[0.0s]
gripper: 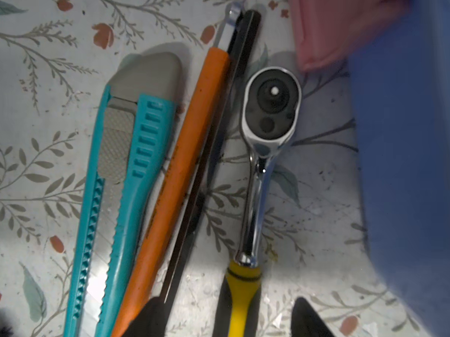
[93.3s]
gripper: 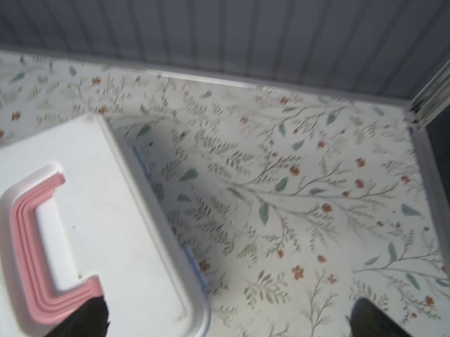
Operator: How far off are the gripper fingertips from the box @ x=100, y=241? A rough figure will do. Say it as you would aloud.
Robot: Seventeen centimetres
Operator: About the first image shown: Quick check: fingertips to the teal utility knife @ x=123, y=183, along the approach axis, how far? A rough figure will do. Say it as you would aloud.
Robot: Four centimetres
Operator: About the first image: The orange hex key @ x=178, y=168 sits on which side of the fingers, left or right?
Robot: Left
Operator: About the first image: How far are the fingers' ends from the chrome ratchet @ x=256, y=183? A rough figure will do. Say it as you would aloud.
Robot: Five centimetres
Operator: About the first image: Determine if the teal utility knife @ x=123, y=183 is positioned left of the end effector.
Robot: Yes
